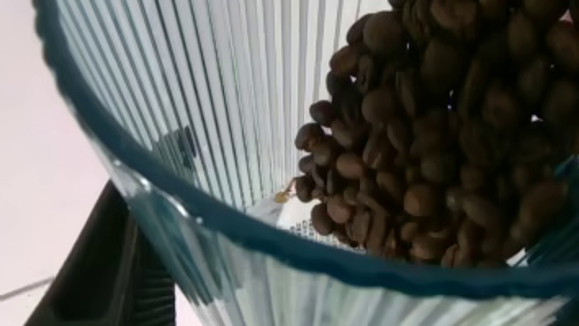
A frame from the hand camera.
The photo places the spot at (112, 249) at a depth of 3.4 inches.
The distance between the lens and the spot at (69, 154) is 15.8 inches.
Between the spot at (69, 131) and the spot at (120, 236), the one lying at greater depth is the spot at (69, 131).
